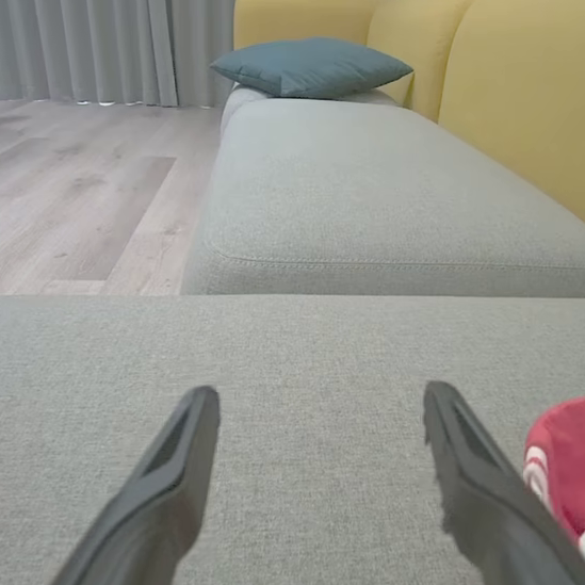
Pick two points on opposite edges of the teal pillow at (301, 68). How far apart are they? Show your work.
True size ≈ 64.0 cm
Opposite edges: (213, 68), (411, 68)
Apparent size = 411 - 213 = 198 px
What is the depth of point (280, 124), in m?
1.11
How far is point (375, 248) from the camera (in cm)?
60.4
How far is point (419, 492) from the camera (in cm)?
24.2
